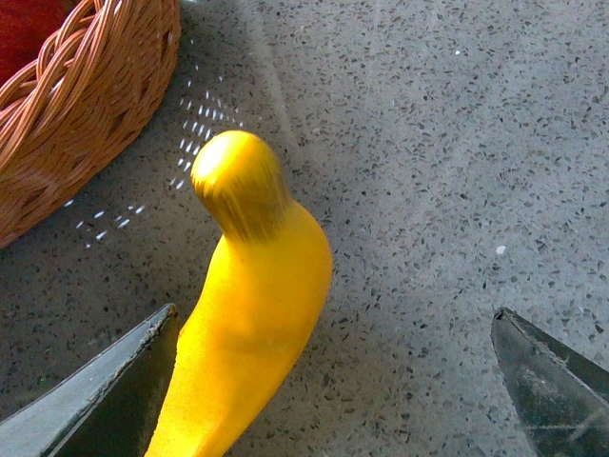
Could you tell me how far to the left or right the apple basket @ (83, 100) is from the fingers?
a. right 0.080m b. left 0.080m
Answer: b
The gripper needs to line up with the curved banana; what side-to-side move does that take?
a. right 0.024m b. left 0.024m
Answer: b
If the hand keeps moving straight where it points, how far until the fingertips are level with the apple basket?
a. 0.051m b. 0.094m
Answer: a
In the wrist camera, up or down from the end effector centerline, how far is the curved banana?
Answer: down 0.007m
